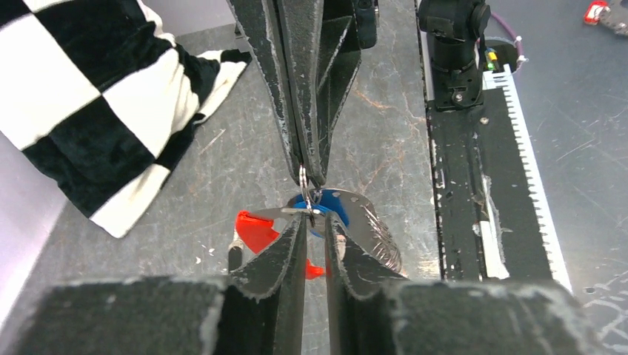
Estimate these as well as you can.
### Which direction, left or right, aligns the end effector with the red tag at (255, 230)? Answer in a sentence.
Aligning the TCP with the red tag at (255, 230) requires a shift to the left.

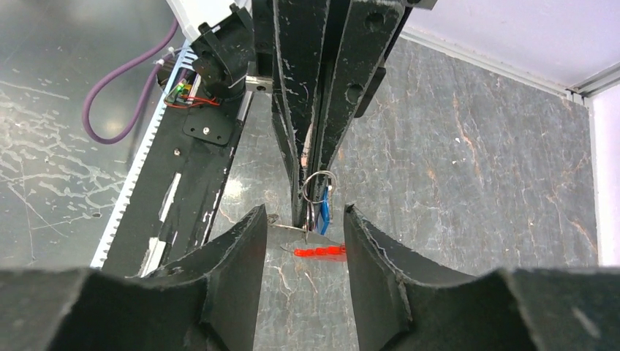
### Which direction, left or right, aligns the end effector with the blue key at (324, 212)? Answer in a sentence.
Aligning the TCP with the blue key at (324, 212) requires a shift to the right.

